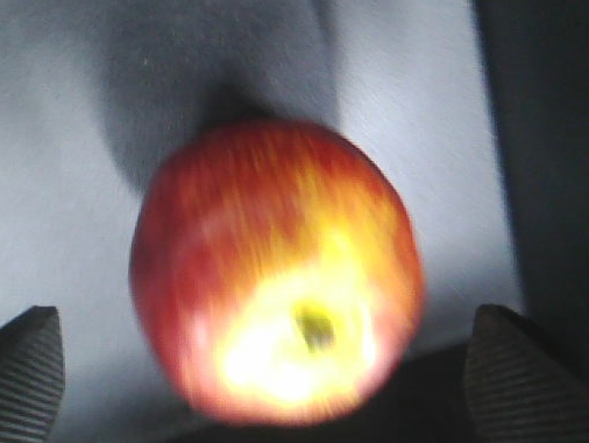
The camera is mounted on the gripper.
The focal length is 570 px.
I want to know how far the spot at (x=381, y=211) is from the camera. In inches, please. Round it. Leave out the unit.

5

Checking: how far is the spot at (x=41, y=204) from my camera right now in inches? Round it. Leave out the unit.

7

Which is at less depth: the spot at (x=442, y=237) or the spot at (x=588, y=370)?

spot at (x=588, y=370)

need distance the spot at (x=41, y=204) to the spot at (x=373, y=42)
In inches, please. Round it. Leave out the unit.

5

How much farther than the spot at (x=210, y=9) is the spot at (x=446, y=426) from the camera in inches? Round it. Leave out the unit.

2

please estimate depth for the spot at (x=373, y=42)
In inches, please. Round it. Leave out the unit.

7

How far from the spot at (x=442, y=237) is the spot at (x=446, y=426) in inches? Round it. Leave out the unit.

3

